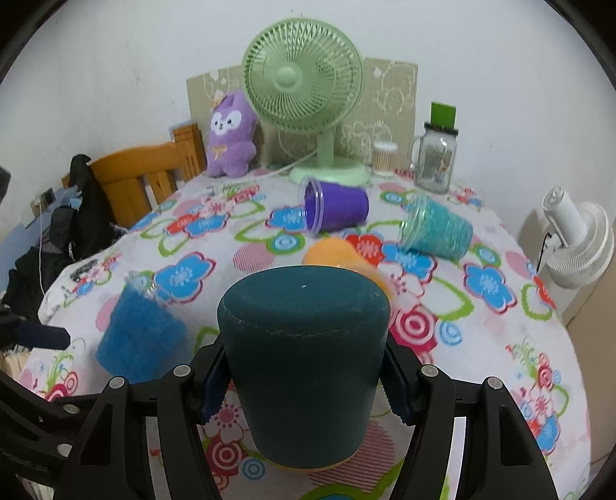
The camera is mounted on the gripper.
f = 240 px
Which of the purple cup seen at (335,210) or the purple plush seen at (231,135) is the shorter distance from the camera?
the purple cup
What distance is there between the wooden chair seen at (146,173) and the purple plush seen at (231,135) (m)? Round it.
roughly 0.40 metres
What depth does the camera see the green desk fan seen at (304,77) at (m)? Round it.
roughly 0.27 metres
